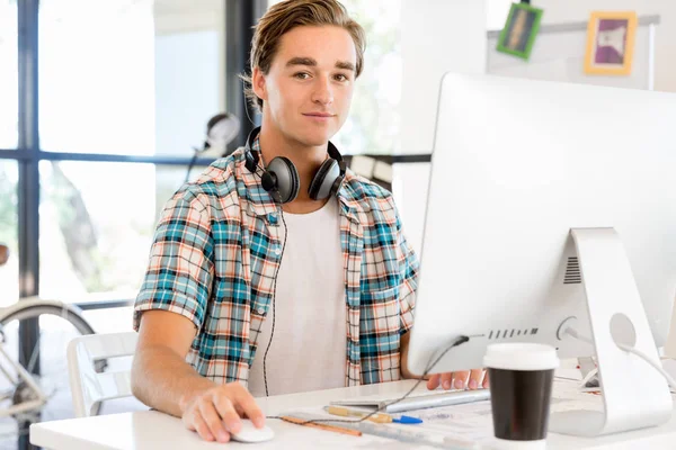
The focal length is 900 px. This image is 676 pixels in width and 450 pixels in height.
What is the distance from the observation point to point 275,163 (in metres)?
1.72

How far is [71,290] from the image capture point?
12.9 ft

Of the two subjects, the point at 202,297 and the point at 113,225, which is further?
the point at 113,225

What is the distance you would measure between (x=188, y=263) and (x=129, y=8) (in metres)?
2.87

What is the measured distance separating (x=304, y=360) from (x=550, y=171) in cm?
82

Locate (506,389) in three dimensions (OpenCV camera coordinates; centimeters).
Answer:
(17, 17, 93)

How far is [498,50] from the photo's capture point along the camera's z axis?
11.7ft

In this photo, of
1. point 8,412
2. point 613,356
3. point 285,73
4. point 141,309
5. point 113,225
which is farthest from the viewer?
point 113,225

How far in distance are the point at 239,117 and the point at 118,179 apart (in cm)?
86

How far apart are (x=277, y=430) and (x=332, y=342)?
2.16 ft

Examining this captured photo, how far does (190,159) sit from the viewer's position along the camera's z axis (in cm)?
440

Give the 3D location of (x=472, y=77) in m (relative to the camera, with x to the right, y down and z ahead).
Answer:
(0.15, -0.17, 1.02)

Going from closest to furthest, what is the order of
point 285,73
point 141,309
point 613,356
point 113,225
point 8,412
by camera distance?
point 613,356
point 141,309
point 285,73
point 8,412
point 113,225

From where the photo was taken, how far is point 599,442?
107cm

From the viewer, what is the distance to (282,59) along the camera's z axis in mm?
1845

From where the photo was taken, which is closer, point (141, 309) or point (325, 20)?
point (141, 309)

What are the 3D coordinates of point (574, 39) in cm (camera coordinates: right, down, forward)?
(90, -71, 343)

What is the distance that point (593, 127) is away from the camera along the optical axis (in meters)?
1.12

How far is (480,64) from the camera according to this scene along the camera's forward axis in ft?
12.6

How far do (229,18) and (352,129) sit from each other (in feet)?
2.87

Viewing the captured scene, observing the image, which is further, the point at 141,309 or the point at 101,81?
the point at 101,81

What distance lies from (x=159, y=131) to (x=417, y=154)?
123 centimetres

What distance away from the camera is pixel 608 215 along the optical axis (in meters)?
1.16
